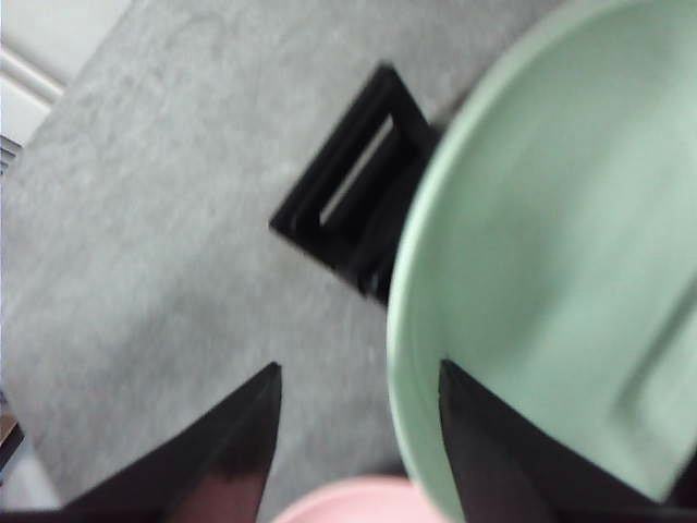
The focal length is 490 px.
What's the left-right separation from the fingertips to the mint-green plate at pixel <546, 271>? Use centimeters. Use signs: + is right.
+7.2

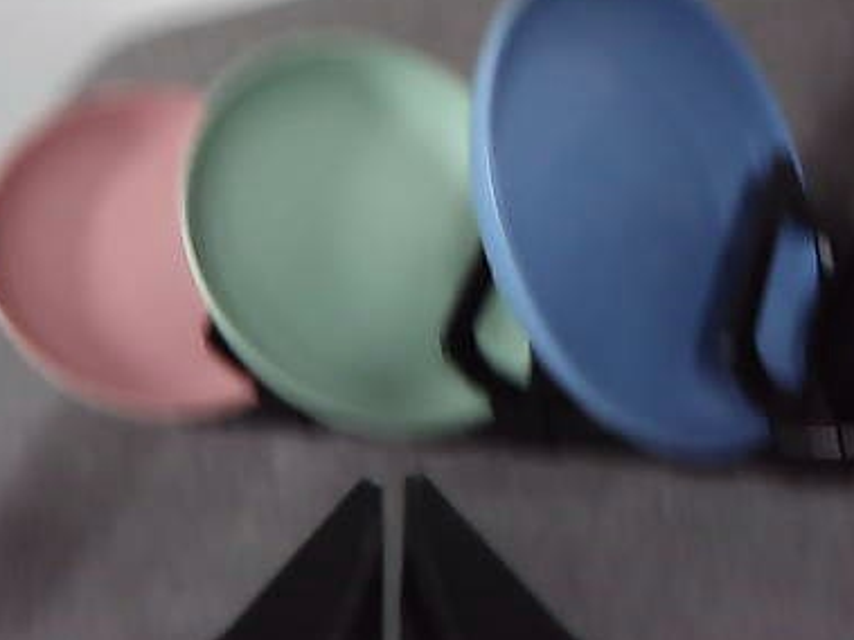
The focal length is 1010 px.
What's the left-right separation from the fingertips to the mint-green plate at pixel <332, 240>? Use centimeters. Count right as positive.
-2.6

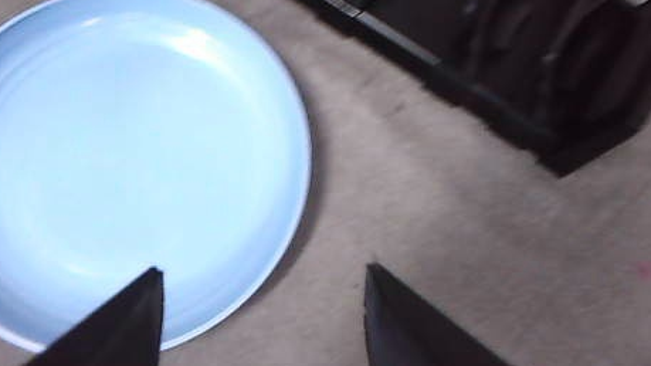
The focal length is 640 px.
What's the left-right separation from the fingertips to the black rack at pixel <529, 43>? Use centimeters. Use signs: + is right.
+15.9

